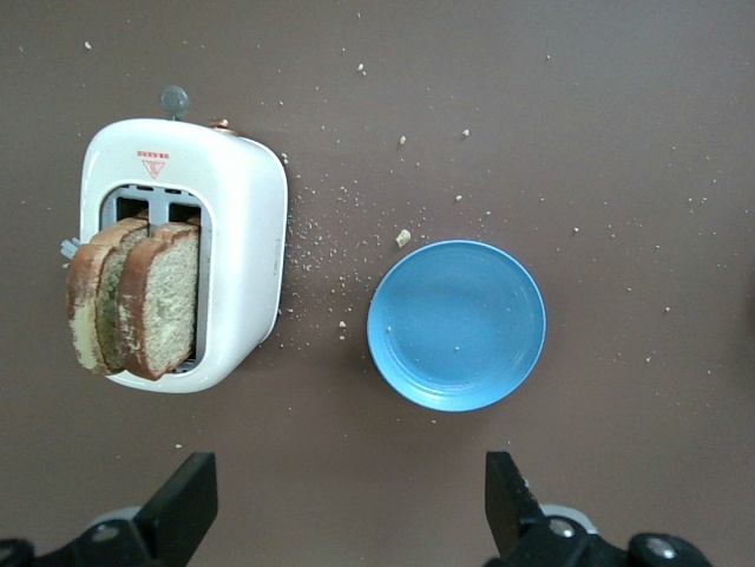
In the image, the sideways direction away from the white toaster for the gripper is right.
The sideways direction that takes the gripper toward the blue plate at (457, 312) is right.
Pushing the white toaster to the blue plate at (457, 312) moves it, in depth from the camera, farther
